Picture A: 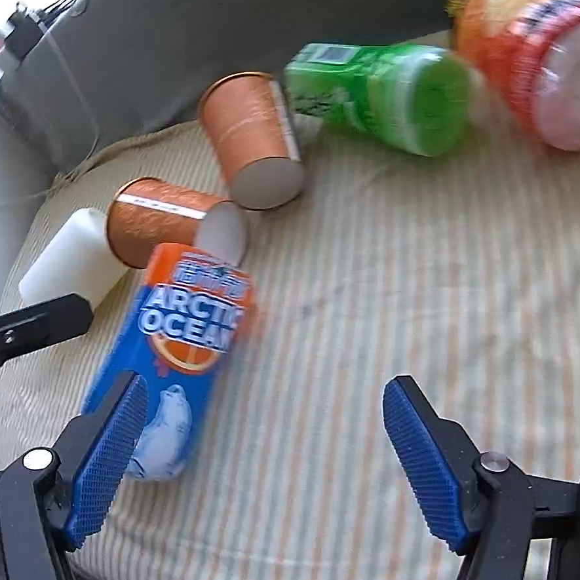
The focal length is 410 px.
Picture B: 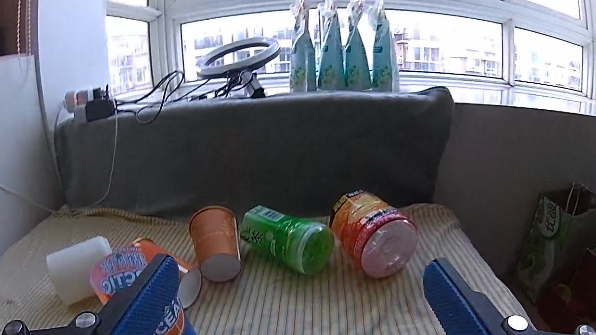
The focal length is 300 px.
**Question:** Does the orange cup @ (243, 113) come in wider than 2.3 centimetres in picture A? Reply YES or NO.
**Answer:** YES

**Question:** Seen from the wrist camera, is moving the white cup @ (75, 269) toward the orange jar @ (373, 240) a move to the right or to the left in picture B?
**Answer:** right

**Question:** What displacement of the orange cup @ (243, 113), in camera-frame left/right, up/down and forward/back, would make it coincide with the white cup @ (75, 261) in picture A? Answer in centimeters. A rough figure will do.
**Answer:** left by 14 / down by 10 / forward by 5

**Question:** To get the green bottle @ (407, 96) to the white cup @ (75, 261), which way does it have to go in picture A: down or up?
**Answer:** down

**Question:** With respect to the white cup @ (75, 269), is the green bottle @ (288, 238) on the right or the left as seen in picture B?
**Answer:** right

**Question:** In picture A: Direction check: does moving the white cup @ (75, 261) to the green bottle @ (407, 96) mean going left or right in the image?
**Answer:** right

